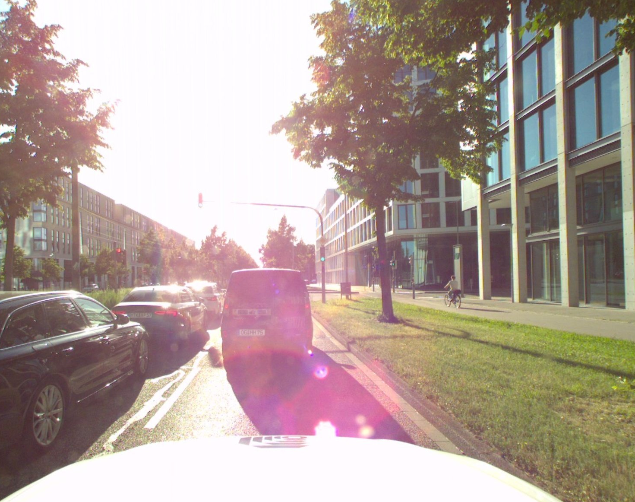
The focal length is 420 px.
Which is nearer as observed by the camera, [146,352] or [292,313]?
[146,352]

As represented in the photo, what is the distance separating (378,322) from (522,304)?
1418cm

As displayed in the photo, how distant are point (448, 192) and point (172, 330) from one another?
152 feet

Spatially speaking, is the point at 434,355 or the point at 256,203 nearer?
the point at 434,355

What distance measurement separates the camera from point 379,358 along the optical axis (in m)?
7.41

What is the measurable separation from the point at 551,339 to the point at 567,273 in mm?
13974

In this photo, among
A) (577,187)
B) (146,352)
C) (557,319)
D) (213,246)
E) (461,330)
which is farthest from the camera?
(213,246)

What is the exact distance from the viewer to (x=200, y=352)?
334 inches

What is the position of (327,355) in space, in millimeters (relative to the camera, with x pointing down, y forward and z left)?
(2098, 8461, -170)

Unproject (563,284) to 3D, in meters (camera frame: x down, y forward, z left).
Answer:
(1.73, 22.26, -11.95)

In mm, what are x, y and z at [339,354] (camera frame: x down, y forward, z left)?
(2106, 8621, -407)

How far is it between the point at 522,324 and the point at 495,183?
1642 centimetres

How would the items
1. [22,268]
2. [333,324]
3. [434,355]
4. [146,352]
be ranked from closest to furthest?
[146,352] → [434,355] → [333,324] → [22,268]

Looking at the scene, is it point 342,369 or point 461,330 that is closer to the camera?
point 342,369

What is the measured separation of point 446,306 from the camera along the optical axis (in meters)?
24.2

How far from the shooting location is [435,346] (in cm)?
868

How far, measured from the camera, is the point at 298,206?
23843 millimetres

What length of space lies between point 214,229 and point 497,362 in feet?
213

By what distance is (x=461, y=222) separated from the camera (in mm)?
50542

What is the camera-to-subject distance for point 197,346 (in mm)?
9368

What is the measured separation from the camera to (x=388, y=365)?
6931 mm

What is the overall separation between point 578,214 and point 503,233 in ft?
92.7

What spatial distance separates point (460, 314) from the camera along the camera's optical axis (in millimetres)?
17983
